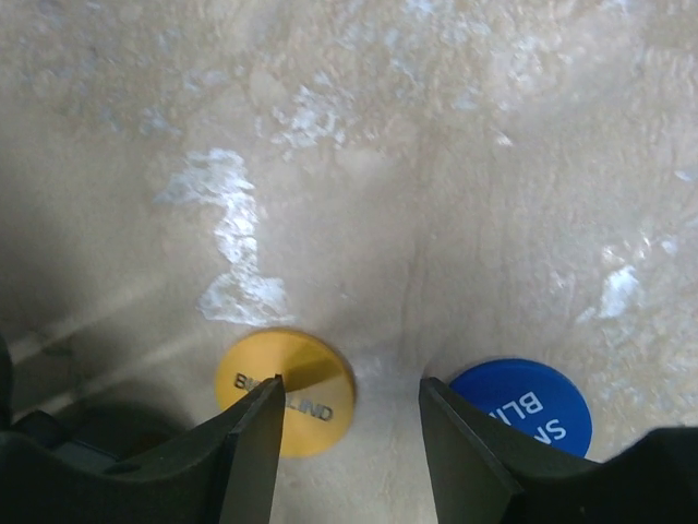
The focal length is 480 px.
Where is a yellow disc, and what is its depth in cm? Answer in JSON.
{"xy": [278, 352], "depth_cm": 15.5}
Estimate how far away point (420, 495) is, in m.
0.168
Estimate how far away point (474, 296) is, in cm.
14.2
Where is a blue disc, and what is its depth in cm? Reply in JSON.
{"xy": [519, 390], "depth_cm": 14.6}
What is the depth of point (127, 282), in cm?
15.8
